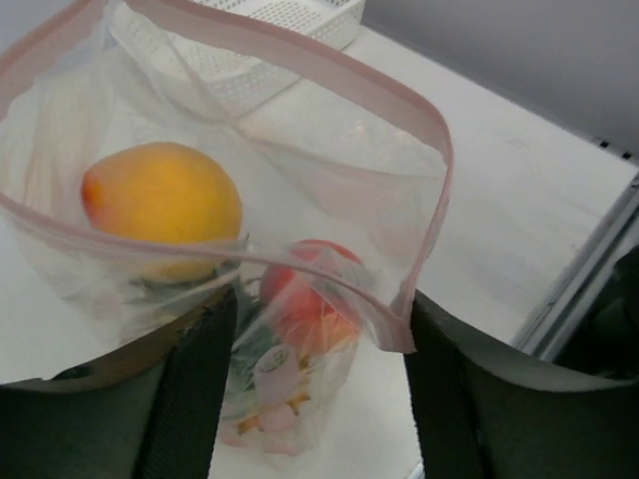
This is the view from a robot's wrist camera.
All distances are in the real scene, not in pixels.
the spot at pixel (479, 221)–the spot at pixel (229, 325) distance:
39.4 cm
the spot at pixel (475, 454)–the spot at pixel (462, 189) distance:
45.1 cm
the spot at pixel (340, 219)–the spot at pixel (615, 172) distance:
34.2 cm
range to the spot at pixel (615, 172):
51.0 cm
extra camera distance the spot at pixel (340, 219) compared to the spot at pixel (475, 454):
38.9 cm
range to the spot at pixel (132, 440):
6.9 cm
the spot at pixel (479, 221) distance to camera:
47.3 cm
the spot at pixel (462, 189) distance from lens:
49.7 cm
